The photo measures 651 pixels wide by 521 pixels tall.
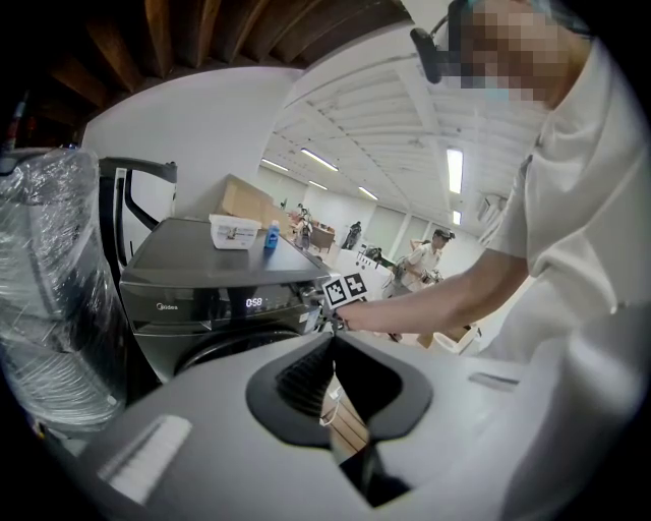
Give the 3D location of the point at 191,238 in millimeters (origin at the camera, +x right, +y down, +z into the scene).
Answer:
(-464, -64, 415)

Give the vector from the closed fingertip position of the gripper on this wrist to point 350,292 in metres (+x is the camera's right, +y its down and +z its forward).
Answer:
(0.039, 0.024, 0.222)

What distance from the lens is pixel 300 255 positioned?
25.78 inches

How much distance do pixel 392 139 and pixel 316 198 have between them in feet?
12.301

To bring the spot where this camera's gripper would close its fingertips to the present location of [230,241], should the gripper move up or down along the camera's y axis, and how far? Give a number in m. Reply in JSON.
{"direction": "up", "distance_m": 0.105}

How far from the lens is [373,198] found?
4940 millimetres

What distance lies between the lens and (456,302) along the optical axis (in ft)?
0.783

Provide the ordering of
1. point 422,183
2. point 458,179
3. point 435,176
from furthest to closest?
1. point 422,183
2. point 435,176
3. point 458,179

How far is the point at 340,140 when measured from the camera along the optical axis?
8.917ft

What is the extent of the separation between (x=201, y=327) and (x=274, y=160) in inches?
245.06

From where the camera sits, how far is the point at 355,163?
140.61 inches

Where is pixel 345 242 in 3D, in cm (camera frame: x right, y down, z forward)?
(55.4, -51.7, 523.9)

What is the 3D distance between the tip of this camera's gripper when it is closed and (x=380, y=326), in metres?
0.248

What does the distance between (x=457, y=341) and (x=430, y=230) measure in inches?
146.58

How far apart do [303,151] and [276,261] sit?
3647 mm

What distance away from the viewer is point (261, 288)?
1.192 feet

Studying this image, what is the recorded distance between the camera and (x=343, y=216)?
5292 millimetres

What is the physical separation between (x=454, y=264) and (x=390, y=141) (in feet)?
12.172

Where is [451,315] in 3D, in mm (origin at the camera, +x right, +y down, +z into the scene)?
(239, 115, 244)

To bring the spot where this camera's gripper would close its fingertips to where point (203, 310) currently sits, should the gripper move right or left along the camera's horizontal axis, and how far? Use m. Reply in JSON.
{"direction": "left", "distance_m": 0.286}

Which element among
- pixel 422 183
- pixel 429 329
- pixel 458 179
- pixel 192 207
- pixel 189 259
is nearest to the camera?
pixel 429 329

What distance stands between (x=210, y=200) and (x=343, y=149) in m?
3.023

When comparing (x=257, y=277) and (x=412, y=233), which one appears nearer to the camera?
(x=257, y=277)

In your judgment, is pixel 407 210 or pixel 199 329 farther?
pixel 407 210

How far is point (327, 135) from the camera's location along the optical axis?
2.681m

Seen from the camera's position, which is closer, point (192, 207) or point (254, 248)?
point (254, 248)

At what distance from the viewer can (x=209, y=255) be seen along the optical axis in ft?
1.227
